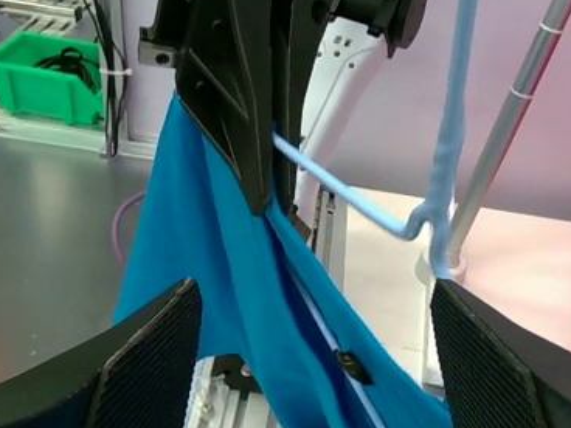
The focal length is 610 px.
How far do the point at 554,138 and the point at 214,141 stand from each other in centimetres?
69.7

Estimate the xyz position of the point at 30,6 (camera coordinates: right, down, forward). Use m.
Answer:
(-0.498, -0.406, 1.209)

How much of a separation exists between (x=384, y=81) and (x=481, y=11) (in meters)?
0.15

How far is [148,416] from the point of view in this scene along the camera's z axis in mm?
104

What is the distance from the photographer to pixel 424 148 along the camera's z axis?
0.85 metres

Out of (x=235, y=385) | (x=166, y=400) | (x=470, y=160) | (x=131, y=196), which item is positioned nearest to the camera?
(x=166, y=400)

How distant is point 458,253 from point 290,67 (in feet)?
1.70

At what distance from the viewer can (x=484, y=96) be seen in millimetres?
795

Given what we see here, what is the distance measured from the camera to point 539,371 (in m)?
0.09

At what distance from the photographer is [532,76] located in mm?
550

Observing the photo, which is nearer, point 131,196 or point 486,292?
point 486,292

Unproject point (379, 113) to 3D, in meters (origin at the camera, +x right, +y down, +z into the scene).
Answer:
(0.130, -0.138, 0.830)

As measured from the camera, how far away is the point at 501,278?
0.74 m

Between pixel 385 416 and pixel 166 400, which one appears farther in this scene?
pixel 385 416

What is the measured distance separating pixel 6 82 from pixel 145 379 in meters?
0.90

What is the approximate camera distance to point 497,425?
91mm

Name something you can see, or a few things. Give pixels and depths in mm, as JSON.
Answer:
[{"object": "t-shirt", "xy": [238, 283], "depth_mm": 266}]

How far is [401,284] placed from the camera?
0.71 meters
